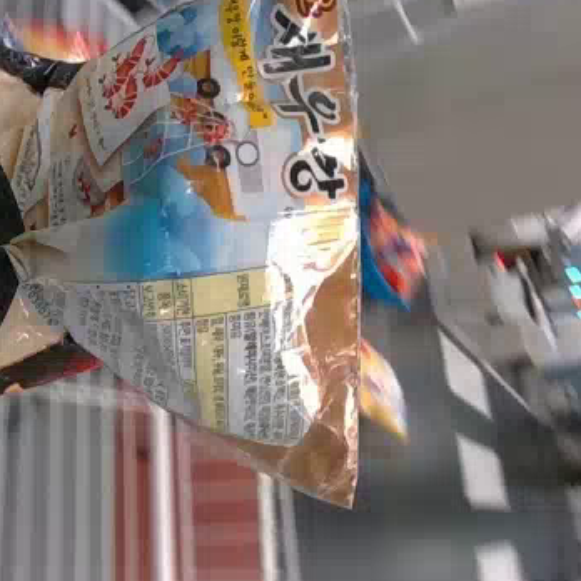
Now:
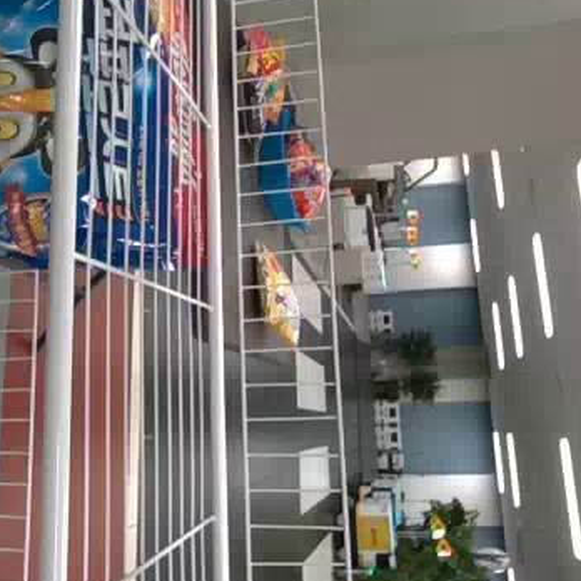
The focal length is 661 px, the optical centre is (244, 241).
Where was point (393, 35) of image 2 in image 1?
[471, 88]
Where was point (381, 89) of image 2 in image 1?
[473, 145]
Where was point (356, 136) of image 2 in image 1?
[459, 199]
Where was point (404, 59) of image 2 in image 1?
[490, 110]
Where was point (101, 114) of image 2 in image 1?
out of view
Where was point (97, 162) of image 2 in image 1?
out of view
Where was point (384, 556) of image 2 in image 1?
out of view
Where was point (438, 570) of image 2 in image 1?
out of view
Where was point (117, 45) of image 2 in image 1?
hidden
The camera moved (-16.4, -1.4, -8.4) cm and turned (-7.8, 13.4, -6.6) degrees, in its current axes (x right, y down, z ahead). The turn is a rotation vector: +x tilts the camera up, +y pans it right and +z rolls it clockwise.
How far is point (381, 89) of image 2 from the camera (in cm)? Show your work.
Same point in image 1: (473, 145)
Lens distortion: small
Corrected for the turn = (473, 145) rotated by (7.8, -13.4, 6.6) degrees = (328, 76)
Shift in x = 328 - 381 = -53 px
Pixels from centre = 328 - 244 = 84 px
Depth = (focal length * move right - pixels from centre * move ahead) / shift = (661 * (-16.4) - 84 * (-8.4)) / (-53) = (-10840.4 - (-705.6)) / (-53) = -10134.8 / (-53) = 191.2 cm
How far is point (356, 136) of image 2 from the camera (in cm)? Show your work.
Same point in image 1: (459, 199)
Lens distortion: small
Corrected for the turn = (459, 199) rotated by (7.8, -13.4, 6.6) degrees = (308, 127)
Shift in x = 308 - 356 = -48 px
Pixels from centre = 308 - 244 = 64 px
Depth = (focal length * move right - pixels from centre * move ahead) / shift = (661 * (-16.4) - 64 * (-8.4)) / (-48) = (-10840.4 - (-537.6)) / (-48) = -10302.8 / (-48) = 214.6 cm
